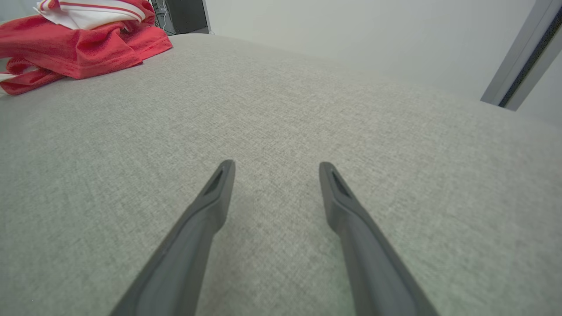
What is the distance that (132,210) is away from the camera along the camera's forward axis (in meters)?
0.111

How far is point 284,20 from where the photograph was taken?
66.0 cm

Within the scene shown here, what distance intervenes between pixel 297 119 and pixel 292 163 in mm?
51

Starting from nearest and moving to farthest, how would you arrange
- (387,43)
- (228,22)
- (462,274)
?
(462,274)
(387,43)
(228,22)

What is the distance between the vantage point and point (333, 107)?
0.183m

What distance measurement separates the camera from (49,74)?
0.260 metres

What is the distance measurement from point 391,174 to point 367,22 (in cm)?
51.9

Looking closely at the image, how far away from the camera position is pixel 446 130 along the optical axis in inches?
6.20

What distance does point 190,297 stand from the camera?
0.060 m

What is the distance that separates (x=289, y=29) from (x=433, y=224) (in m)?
0.710

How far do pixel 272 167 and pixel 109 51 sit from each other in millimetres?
278

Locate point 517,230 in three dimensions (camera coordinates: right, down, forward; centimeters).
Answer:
(11.4, 3.6, 9.6)

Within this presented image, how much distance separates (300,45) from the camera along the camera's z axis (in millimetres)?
666

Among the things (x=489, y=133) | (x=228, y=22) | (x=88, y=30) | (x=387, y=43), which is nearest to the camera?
(x=489, y=133)

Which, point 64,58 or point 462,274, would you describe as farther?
point 64,58

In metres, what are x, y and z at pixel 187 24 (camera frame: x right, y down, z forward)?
(-0.791, -1.129, 1.815)

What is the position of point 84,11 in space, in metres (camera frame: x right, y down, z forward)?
(-0.240, -0.177, 0.248)

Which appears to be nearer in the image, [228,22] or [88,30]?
[88,30]

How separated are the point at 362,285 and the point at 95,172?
162 millimetres

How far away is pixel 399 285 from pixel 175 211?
0.101 metres

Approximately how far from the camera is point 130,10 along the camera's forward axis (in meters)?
0.301

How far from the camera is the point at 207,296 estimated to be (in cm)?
8.1

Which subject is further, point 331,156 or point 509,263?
point 331,156
